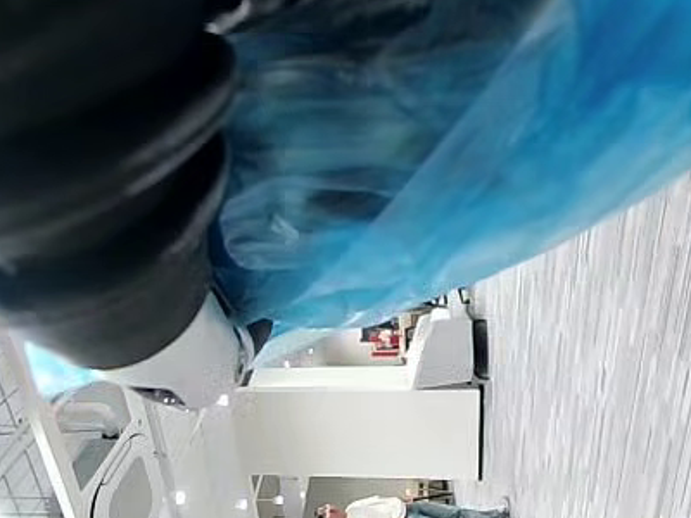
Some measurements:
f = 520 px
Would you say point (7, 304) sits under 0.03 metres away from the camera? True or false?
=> false
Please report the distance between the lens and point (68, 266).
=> 0.062 metres
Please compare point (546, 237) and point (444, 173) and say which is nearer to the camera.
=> point (444, 173)
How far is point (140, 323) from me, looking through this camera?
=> 0.076 metres
